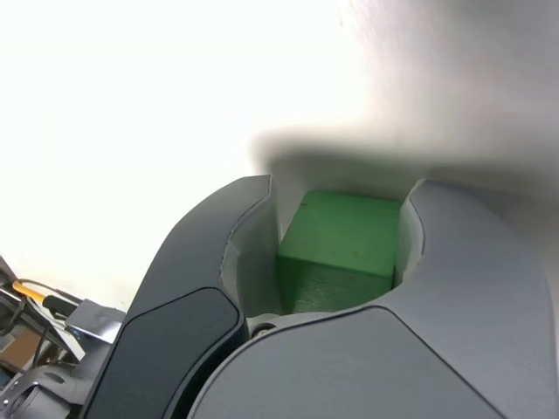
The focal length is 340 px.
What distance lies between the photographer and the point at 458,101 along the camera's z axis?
0.354ft

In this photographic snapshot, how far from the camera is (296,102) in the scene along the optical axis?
12.8 cm

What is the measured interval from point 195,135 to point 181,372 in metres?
0.117

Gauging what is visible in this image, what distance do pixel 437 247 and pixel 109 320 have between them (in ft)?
1.136

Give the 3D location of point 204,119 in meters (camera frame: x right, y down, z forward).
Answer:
(-0.031, -0.040, 0.148)

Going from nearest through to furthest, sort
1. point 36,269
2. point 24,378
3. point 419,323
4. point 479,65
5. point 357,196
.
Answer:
1. point 419,323
2. point 479,65
3. point 357,196
4. point 24,378
5. point 36,269

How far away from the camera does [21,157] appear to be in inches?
8.76

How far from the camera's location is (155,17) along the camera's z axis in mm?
126

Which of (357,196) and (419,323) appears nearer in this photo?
(419,323)

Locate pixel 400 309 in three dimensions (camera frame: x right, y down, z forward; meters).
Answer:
(0.022, 0.018, 0.061)

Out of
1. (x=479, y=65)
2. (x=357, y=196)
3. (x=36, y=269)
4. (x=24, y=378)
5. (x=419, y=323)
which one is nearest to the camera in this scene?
(x=419, y=323)

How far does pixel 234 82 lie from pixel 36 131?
14.2 centimetres

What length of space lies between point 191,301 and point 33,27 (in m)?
0.156

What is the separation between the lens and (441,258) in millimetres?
72

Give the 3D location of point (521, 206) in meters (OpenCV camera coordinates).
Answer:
(0.089, -0.001, 0.123)

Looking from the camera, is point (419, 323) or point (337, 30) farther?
point (337, 30)

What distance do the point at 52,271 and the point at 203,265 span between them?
0.335 metres

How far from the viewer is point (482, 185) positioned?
12.3cm

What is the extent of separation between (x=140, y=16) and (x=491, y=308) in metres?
0.145

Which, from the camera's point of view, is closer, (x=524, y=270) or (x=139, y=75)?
(x=524, y=270)

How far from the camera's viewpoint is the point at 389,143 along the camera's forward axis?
0.412 ft

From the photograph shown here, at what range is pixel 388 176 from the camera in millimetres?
135

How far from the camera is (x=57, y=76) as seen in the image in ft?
0.539
